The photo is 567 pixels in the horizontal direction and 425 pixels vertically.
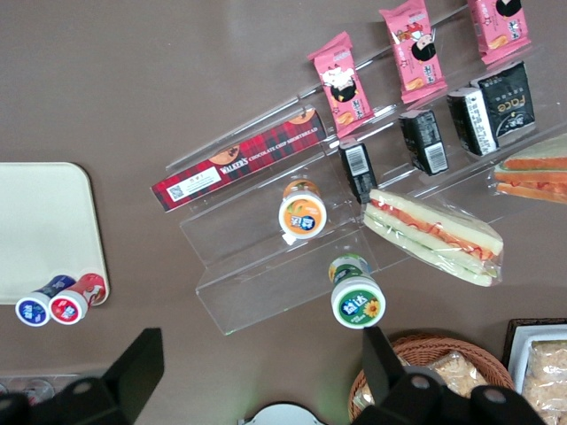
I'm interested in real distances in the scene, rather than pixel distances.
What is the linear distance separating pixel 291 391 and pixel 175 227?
1.327ft

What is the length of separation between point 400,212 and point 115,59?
1.537ft

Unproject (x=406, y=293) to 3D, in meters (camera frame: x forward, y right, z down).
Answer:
(0.610, 0.213, 0.145)

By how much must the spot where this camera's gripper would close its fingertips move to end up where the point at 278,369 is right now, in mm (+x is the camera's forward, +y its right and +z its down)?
(515, -8, 256)

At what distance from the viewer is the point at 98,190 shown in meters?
0.574

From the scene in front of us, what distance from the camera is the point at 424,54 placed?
431 millimetres

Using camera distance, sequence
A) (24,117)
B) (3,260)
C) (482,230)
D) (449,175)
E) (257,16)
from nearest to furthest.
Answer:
(482,230) < (449,175) < (257,16) < (24,117) < (3,260)

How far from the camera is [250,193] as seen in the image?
541mm

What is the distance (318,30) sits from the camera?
1.606 feet

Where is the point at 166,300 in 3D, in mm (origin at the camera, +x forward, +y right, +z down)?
(634, -224, 164)

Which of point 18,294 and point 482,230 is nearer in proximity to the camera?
point 482,230

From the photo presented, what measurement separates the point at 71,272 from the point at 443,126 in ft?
2.174

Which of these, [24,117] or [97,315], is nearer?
[24,117]

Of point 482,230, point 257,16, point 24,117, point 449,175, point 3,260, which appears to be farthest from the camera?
point 3,260

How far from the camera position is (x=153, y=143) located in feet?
1.795

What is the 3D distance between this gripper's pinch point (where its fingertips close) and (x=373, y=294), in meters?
0.221

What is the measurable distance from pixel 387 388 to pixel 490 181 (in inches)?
14.40

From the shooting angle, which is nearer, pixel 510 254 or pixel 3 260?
pixel 510 254

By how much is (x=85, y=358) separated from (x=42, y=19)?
1.991 feet

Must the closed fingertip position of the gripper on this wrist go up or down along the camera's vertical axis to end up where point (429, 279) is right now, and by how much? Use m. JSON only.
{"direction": "down", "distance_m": 0.064}

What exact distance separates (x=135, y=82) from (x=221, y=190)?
0.212 m

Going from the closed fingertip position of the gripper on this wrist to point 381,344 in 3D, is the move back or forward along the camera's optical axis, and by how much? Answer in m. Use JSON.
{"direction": "back", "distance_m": 0.037}

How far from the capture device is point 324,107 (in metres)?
0.509

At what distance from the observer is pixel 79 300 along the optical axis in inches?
21.64

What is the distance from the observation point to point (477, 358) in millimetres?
585

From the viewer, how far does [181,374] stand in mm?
683

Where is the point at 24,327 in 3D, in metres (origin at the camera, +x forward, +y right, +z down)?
(0.663, -0.516, 0.224)
